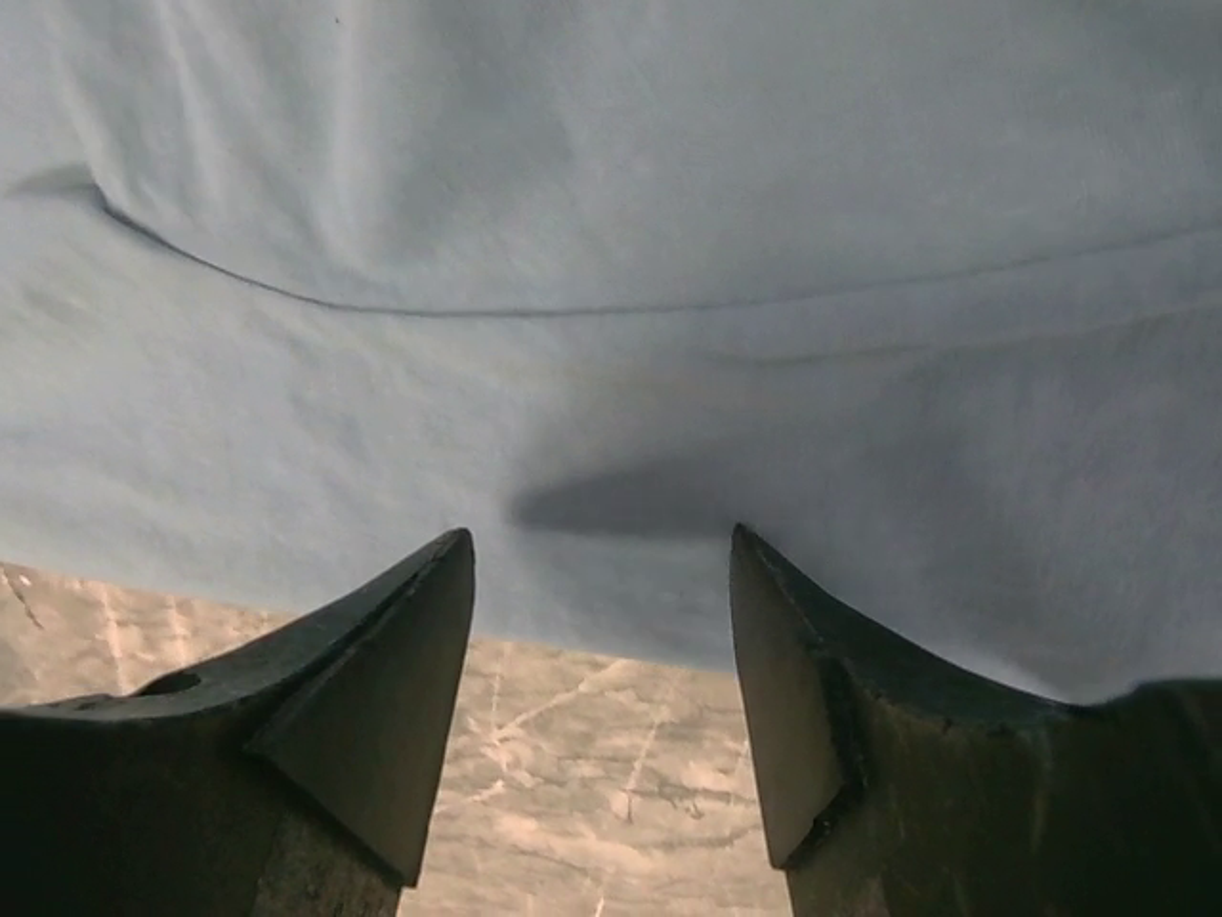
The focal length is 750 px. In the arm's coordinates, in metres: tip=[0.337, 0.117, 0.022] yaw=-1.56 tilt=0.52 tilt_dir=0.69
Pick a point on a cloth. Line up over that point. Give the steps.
Cloth: at (596, 285)
Spot straight below the gripper: (617, 521)
Offset right in the image ≈ -0.002 m
Offset up in the image ≈ 0.050 m
Image right, in the arm's axes = (cos(yaw), sin(yaw)) = (cos(-1.56), sin(-1.56)) = (0.011, -1.000)
Image up, in the arm's axes = (-sin(yaw), cos(yaw)) = (1.000, 0.011)
Move = offset right × image right + offset up × image up = -0.002 × (0.011, -1.000) + 0.050 × (1.000, 0.011) = (0.050, 0.003) m
New position = tip + move = (0.337, 0.117) + (0.050, 0.003) = (0.387, 0.120) m
Length of the move = √(0.050² + 0.003²) = 0.050 m
Lined up to begin with (within 0.02 m)? 0.050 ≥ 0.02, so no
